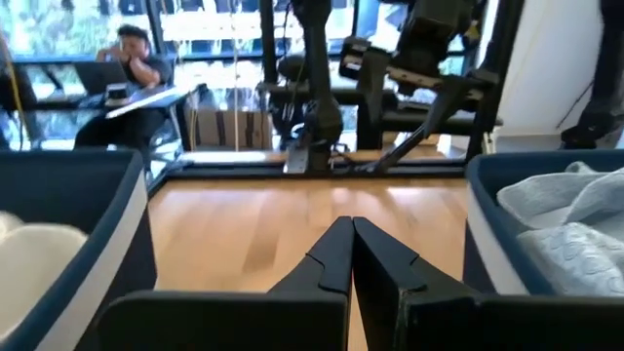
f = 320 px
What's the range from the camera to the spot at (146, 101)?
Approximately 2066 mm.

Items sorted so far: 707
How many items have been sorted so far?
707 items

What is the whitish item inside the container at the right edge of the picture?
A crumpled piece of cloth

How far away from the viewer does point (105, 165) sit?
Approximately 224 mm.

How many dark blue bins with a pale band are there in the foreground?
Two

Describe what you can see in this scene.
A black gripper points forward between two dark blue bins, each with a pale band and whitish items inside. Beyond them is a light wooden floor, with black robotic equipment in front of large windows. A person in dark clothes sits with a laptop at the upper left.

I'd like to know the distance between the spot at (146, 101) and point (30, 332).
Approximately 2283 mm.

